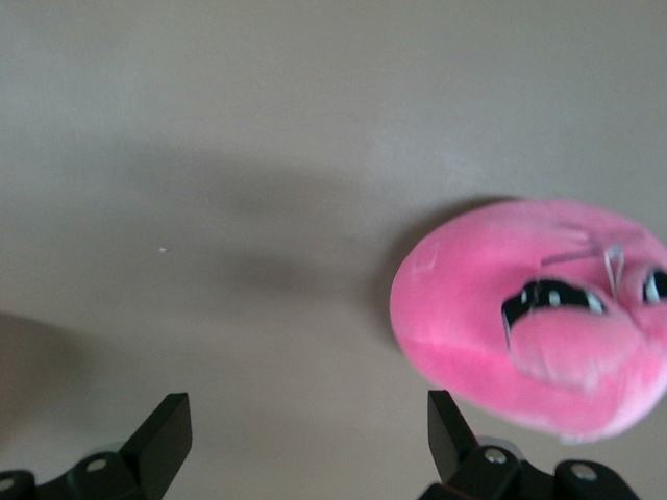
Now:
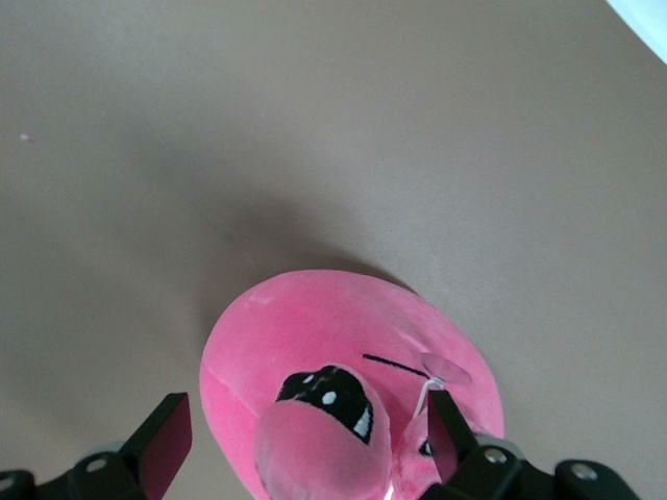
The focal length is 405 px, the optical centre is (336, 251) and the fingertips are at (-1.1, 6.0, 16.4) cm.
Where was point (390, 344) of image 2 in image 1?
[555, 244]
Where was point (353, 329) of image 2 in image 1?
[520, 249]
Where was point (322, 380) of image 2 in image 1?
[537, 291]
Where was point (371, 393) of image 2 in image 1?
[577, 281]
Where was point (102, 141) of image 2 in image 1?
[217, 220]
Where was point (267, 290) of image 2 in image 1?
[422, 258]
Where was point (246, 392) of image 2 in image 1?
[464, 335]
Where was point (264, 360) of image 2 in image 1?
[464, 307]
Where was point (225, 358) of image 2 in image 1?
[428, 323]
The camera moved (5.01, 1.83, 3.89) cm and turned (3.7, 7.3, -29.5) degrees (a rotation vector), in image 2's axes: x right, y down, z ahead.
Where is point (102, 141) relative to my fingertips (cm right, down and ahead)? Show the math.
Match in image 1: (217, 220)
Lens distortion: small
Corrected for the turn = (217, 220) rotated by (-3.7, -7.3, 29.5) degrees = (188, 175)
Disparity in x = 188 − 102 = 86 px
Pixels from centre = 188 − 336 = -148 px
Depth = (focal length × move right − pixels from centre × move ahead) / disparity = (405 × 5.01 − (-148) × 3.89) / 86 = (2029.05 − (-575.72)) / 86 = 2604.77 / 86 = 30.3 cm
Right of the camera ≈ -17.7 cm
Down from the camera ≈ -8.4 cm
Offset = (right, down, depth) − fingertips = (-17.7, -8.4, 30.3) − (-1.1, 6.0, 16.4) = (-16.6, -14.4, 13.9) cm
If I closed now, would that point be between the fingertips? no
